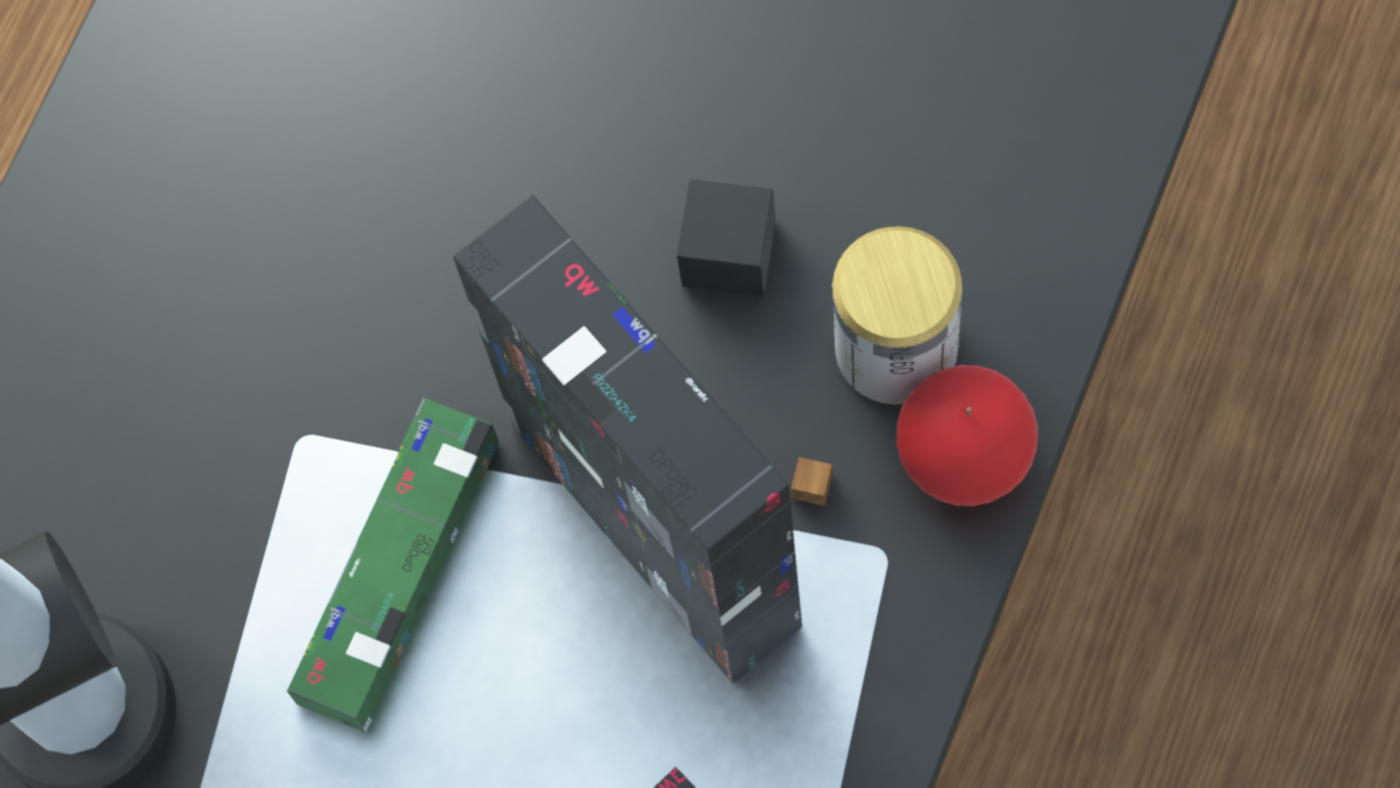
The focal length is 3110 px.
Taking depth into account, the cube @ (726,237) and the spot at (696,257) are 0.02m apart.
The actual distance between the block @ (811,481) and the box @ (635,438) is close to 0.28m.
The box @ (635,438) is at a depth of 1.58m.
From where the picture was taken, the can @ (895,312) is about 1.77m away.
The range from the camera to the cube @ (726,237) is 1.86m.
